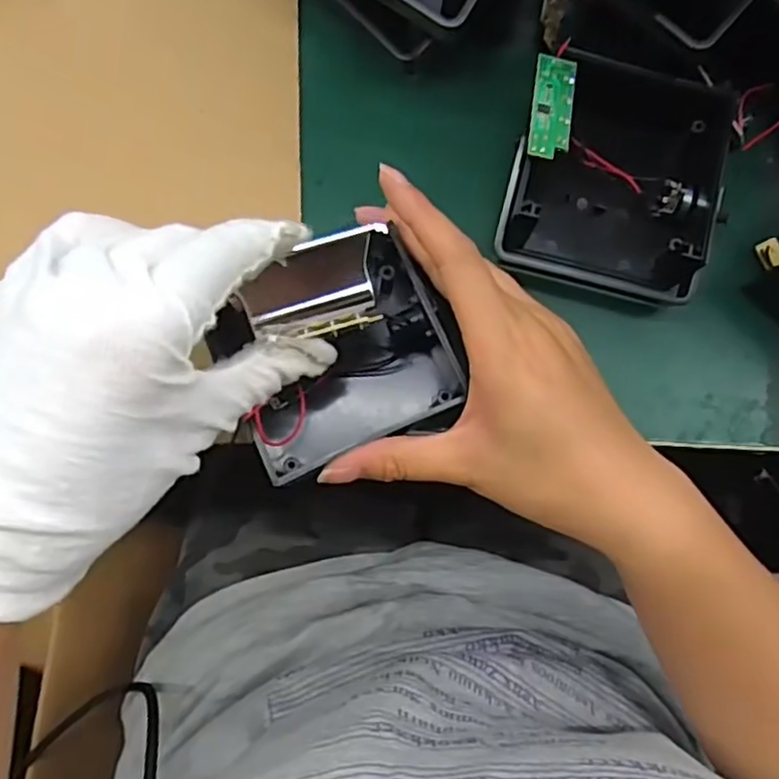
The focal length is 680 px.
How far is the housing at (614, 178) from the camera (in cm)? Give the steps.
Endpoints: (643, 69), (586, 288)
Actual size ~ 10.2 cm
Apparent size = sqrt((643 - 586)**2 + (288 - 69)**2) = 226 px
Distance from the camera = focal length * actual size / apparent size = 680 * 10.2 / 226 = 30.7 cm
